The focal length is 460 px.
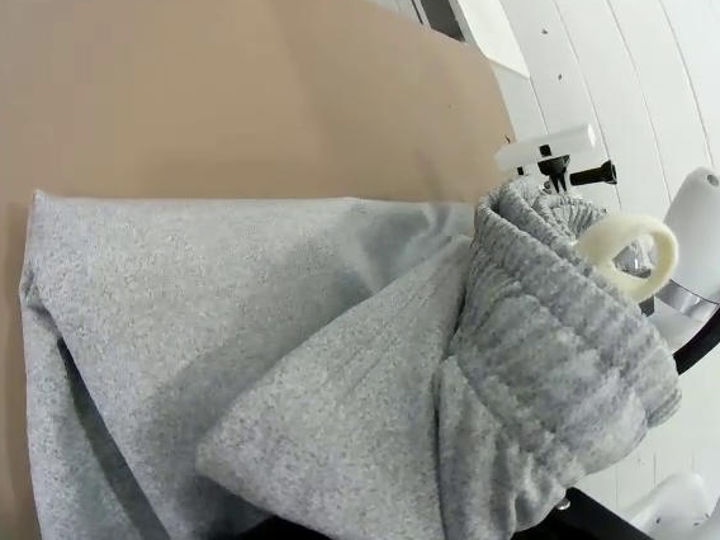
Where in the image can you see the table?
[202, 76]

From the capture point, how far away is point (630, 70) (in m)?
1.29

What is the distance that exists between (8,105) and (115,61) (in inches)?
1.90

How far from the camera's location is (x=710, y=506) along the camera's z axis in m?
0.53

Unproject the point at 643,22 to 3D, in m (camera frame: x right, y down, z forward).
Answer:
(0.970, -0.862, 1.203)

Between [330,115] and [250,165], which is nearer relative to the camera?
[250,165]

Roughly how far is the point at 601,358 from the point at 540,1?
1670mm

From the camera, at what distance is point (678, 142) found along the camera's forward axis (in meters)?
1.30

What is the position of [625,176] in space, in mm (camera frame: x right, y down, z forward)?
(942, -334, 1420)

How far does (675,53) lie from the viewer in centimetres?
119.5

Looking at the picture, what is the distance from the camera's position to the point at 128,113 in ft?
0.47

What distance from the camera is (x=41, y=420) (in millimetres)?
100

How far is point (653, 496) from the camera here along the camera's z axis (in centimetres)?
61.1

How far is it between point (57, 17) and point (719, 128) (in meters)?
1.81

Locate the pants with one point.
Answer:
[354,394]

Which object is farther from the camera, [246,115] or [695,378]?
[695,378]

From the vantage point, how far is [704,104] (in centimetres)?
121.3

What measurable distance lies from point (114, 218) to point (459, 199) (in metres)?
0.31
